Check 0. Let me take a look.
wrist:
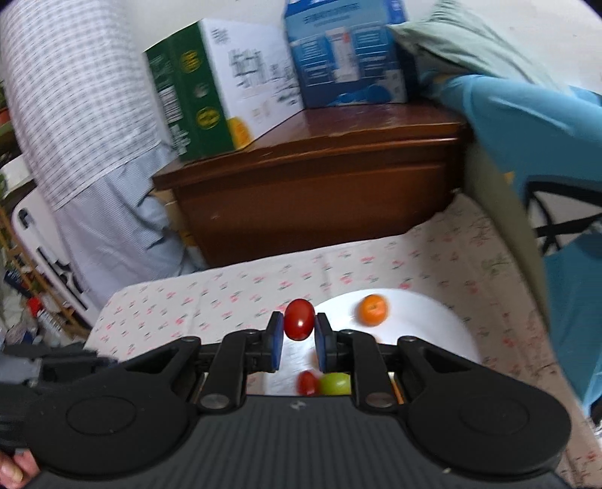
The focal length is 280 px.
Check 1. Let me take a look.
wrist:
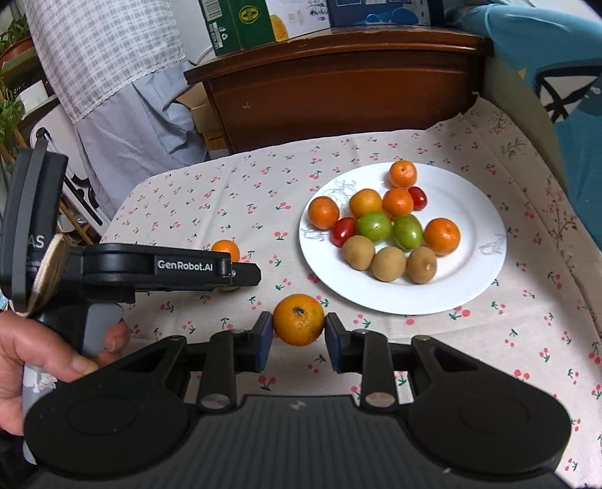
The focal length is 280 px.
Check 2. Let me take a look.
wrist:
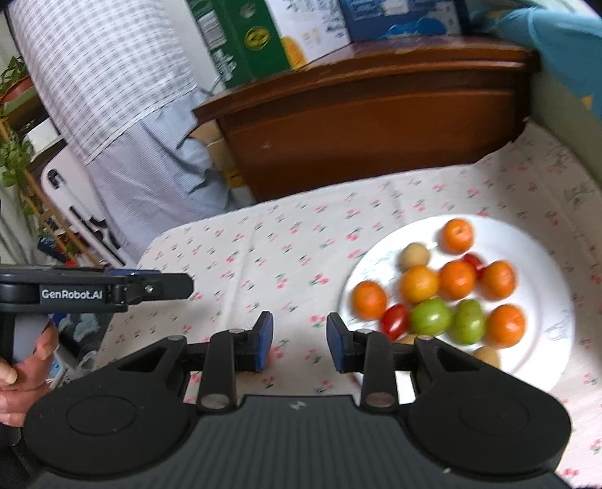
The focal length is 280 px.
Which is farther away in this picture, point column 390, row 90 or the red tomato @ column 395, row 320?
point column 390, row 90
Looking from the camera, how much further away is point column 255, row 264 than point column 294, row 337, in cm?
8.3
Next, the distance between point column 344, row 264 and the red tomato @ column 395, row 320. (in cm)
9.7
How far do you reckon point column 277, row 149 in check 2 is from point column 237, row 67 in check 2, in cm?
14.1
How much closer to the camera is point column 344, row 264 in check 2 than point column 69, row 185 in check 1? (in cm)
37.7
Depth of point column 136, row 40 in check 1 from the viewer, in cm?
43.7
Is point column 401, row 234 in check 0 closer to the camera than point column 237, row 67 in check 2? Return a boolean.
False
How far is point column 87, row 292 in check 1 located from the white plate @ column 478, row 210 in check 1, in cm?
33.1
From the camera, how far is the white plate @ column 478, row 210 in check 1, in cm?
24.5
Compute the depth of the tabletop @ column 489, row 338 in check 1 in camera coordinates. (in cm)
17.0
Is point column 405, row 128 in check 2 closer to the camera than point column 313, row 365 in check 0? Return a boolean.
False
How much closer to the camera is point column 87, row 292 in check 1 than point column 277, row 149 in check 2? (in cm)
28.8
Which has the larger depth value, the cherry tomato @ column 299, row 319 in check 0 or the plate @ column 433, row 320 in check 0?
plate
